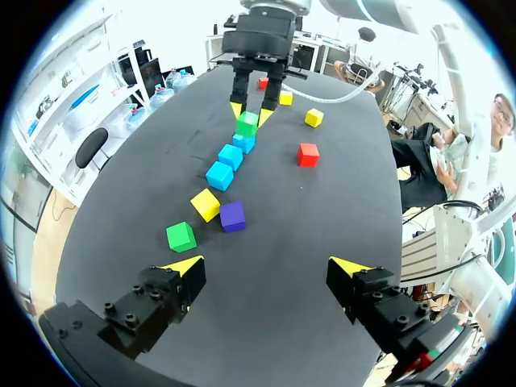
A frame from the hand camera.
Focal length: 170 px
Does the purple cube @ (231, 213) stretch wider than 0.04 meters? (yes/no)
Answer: no
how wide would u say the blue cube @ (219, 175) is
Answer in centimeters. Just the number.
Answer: 3.9
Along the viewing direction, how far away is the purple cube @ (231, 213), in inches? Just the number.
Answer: 8.5
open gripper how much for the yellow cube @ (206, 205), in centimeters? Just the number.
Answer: 3.0
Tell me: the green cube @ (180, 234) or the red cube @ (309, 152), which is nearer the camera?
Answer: green cube
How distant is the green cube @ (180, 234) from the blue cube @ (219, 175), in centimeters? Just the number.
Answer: 10.2
